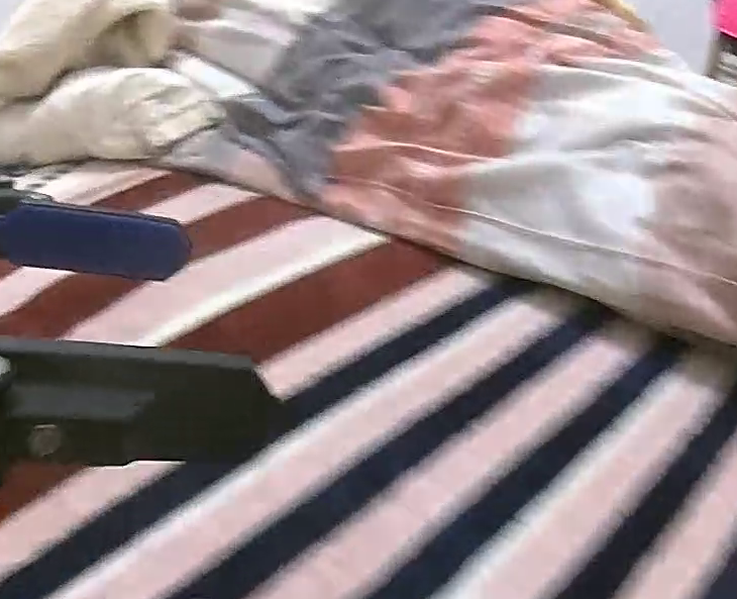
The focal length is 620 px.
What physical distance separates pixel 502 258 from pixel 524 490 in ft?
0.752

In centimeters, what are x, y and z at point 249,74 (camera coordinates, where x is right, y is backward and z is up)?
(-14.5, -72.0, 28.0)

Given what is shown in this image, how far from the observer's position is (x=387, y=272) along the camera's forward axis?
1.752 ft

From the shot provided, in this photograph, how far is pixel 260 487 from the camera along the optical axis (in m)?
0.345

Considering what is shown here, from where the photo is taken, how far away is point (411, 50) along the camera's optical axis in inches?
26.32

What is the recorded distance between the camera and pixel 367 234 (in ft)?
1.925

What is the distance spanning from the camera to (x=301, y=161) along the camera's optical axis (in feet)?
2.077

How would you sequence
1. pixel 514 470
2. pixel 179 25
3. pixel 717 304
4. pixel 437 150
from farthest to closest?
pixel 179 25, pixel 437 150, pixel 717 304, pixel 514 470

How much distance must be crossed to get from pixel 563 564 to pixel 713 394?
21.6cm

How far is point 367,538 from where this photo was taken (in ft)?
1.044

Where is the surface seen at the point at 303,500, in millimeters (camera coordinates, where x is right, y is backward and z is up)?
(-38, -338, -112)

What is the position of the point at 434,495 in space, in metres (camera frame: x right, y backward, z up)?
(0.038, -0.343, -0.112)

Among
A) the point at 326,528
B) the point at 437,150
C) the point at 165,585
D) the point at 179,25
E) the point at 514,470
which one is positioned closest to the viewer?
the point at 165,585

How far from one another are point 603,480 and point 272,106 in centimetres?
53.6

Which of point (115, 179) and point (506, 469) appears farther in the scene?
point (115, 179)

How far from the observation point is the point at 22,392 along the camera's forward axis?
0.091m

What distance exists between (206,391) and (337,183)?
1.711 ft

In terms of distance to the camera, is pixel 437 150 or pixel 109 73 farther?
pixel 109 73

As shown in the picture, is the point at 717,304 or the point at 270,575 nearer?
the point at 270,575

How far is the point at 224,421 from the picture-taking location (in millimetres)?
114

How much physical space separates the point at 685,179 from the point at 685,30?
2.658 metres

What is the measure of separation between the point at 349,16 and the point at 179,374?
0.704m

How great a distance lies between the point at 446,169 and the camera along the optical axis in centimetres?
54.7
